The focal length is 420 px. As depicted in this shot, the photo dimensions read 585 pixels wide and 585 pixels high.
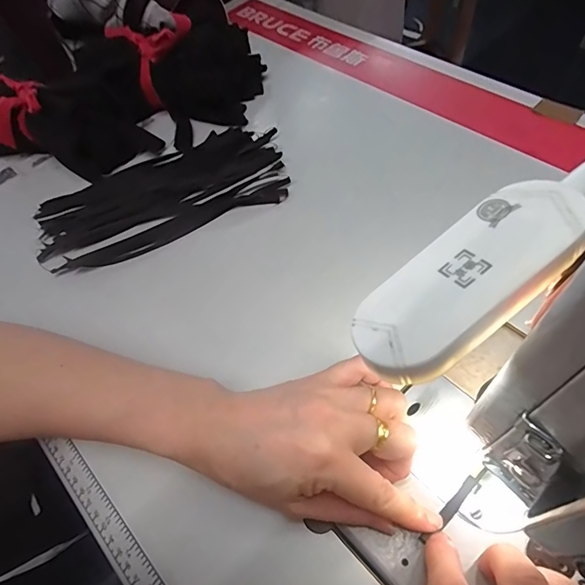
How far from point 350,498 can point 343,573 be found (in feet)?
0.17

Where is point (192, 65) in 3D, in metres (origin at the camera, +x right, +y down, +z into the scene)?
(-0.101, -0.227, 0.444)

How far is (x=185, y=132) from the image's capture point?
446 millimetres

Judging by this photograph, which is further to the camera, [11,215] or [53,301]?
[11,215]

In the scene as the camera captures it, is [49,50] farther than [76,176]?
Yes

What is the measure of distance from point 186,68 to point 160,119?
6.2 centimetres

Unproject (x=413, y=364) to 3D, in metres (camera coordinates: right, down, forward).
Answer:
(0.032, 0.020, 0.113)

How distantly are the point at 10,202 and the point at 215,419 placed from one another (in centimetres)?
34.9

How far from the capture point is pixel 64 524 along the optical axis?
0.50 m

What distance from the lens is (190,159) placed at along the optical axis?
1.411 ft

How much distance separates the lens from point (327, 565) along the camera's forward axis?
224 millimetres

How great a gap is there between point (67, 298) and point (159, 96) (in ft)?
0.80

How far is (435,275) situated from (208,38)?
0.42 metres

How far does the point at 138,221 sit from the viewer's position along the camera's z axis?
0.39 metres

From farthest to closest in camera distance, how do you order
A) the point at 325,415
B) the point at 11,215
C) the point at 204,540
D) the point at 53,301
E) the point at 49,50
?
the point at 49,50 → the point at 11,215 → the point at 53,301 → the point at 204,540 → the point at 325,415

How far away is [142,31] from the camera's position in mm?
464

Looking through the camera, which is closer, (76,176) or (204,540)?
(204,540)

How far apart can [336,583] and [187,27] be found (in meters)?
0.49

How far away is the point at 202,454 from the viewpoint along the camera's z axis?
22.5cm

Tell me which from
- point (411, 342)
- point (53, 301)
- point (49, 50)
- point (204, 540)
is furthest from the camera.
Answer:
point (49, 50)

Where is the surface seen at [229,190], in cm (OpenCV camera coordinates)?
(-6.0, -9.4, 40.5)

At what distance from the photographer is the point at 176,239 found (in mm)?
373

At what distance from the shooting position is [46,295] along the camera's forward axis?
35.9 centimetres
